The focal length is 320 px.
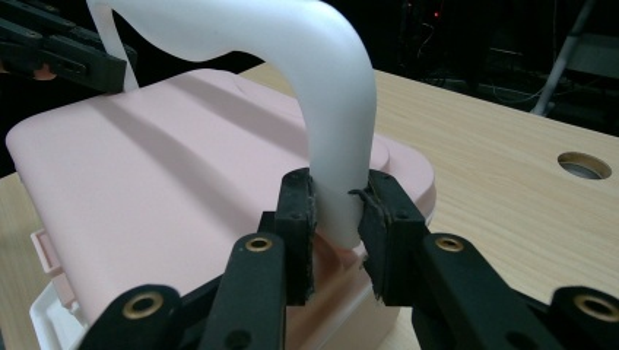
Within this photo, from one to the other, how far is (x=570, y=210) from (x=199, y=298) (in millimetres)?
377

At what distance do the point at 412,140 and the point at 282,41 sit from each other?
0.368 metres

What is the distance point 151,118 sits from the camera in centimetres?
19.1

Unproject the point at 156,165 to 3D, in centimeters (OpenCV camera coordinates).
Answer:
(-7.5, -0.5, 15.6)

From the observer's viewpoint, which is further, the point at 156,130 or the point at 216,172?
the point at 156,130

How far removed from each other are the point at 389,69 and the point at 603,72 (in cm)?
85.8

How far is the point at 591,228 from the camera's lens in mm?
296

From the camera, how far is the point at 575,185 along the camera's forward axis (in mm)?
337

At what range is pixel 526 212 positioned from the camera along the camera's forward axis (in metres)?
0.315

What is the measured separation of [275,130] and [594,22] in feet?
5.424

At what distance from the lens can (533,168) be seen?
0.362 meters

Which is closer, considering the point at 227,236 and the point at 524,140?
the point at 227,236

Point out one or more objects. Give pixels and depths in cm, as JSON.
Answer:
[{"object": "pink lid", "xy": [167, 175], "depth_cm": 14.5}]

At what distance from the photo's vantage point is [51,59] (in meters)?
0.204

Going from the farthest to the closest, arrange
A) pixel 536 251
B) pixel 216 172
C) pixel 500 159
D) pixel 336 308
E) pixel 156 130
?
pixel 500 159 > pixel 536 251 > pixel 156 130 > pixel 216 172 > pixel 336 308

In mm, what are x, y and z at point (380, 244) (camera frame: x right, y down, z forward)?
(18, 17, 78)

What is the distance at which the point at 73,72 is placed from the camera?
205 mm

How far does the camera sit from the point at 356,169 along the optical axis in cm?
8.8
